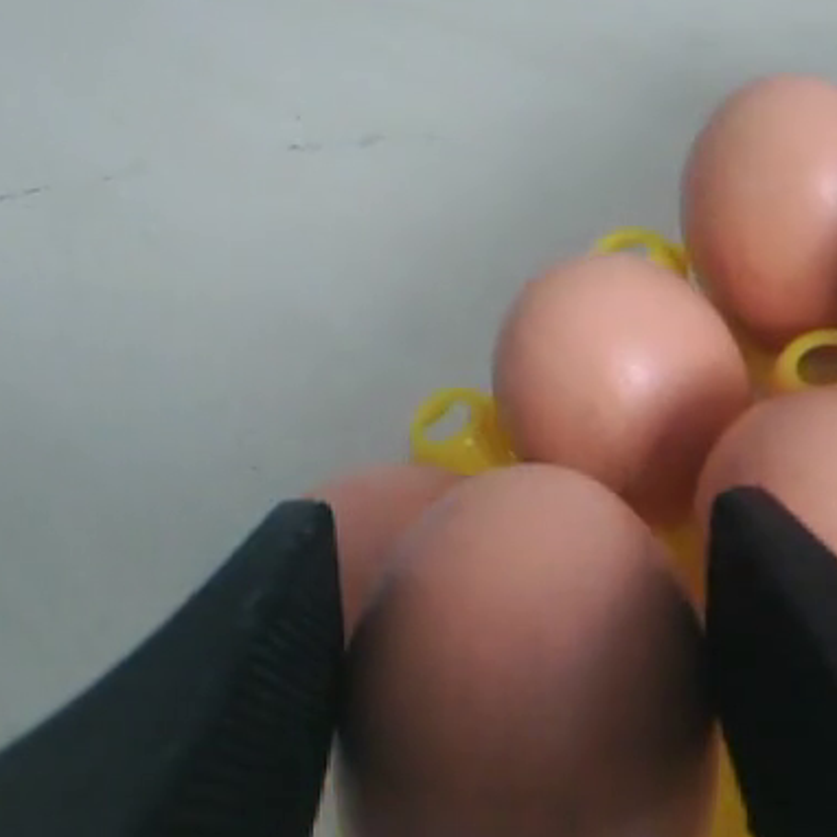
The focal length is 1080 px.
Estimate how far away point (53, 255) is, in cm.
37.5
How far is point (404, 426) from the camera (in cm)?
27.0
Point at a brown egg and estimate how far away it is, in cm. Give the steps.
Location: (531, 658)
Edges: (349, 655), (700, 655)
Span in the image = 700 − 349 = 351 px
Actual span ≈ 3.6 cm
Depth = focal length × actual span / span in the image = 1080 × 3.6 / 351 = 11.1 cm
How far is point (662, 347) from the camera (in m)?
0.171
